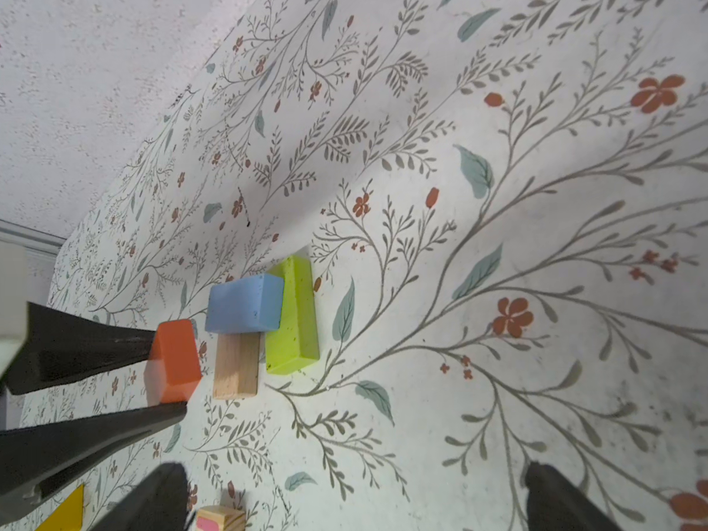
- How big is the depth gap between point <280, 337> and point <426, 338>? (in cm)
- Approximately 4.7cm
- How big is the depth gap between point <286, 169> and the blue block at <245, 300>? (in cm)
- Approximately 6.4cm
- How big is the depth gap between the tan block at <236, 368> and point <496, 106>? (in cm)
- Approximately 6.4cm
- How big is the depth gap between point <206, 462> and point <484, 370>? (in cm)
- Approximately 11.2cm
